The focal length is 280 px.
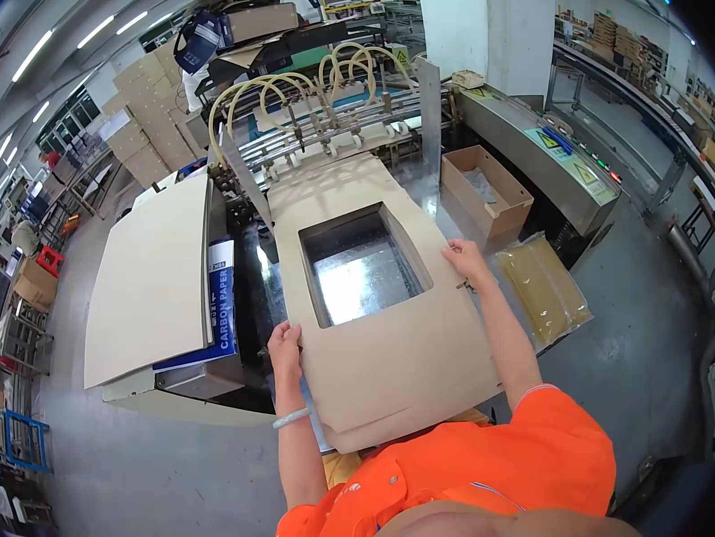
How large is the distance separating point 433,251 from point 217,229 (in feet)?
1.787

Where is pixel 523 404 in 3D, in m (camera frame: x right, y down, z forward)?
(0.224, 0.177, 0.286)

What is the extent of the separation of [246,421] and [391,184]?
1.063 metres

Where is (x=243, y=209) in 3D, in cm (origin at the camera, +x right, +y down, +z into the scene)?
(-41.4, -21.9, 93.3)

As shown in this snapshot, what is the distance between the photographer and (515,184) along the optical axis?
65.3 centimetres

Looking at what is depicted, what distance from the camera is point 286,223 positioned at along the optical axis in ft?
2.300

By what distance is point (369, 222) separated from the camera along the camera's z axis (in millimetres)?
790

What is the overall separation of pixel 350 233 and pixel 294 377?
45.3cm

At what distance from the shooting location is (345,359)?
0.494 meters

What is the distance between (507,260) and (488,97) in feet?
1.660

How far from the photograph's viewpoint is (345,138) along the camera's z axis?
82.9cm

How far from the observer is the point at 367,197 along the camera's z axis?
2.323 feet

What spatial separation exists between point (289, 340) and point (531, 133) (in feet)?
2.508

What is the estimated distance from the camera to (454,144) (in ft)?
2.849

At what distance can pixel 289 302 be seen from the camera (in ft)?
1.797

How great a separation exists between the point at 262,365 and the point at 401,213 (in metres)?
0.492

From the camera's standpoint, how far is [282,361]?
0.444 meters

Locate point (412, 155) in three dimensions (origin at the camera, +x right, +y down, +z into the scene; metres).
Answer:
(0.202, -0.400, 0.917)
